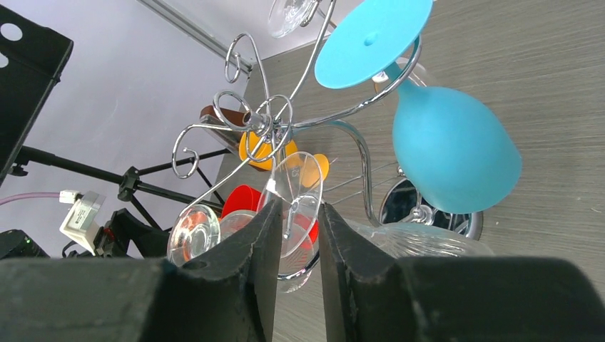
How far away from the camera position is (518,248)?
1.228 ft

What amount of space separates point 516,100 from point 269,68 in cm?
67.4

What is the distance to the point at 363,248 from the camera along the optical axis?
0.287 ft

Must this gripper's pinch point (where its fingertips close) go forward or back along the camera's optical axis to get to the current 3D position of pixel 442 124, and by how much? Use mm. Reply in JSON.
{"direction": "forward", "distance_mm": 55}

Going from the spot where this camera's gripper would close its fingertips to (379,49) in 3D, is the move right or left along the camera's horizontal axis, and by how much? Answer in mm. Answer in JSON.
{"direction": "right", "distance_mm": 44}

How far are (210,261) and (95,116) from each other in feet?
2.79

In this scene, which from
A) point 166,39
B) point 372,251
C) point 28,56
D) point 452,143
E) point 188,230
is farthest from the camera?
point 166,39

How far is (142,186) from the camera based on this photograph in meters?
0.61

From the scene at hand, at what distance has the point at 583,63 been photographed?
393mm

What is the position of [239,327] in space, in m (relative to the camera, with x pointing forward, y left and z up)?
(0.062, 0.013, -0.032)

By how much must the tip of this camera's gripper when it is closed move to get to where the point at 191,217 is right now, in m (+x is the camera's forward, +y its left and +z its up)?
(0.084, 0.082, -0.018)

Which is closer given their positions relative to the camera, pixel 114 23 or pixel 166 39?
pixel 114 23

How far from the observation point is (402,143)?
22.5cm

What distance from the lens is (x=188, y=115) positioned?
36.00 inches

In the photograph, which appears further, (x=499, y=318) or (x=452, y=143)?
(x=452, y=143)

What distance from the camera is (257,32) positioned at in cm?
86.1

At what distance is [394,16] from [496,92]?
0.37 metres

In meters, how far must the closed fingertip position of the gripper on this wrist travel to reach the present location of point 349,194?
0.43

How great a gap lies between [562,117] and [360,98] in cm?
33.5

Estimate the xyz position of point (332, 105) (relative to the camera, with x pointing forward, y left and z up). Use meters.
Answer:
(0.684, -0.062, 0.147)

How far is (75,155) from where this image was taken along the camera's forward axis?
72.6 cm

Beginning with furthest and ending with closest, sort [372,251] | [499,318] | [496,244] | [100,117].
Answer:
[100,117] > [496,244] > [372,251] > [499,318]

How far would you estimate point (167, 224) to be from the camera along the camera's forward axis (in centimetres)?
89.0

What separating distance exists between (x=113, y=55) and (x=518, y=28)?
87.2 centimetres

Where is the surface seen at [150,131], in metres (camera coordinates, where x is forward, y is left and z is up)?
(0.840, 0.422, 0.111)

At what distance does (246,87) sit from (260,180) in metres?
0.37
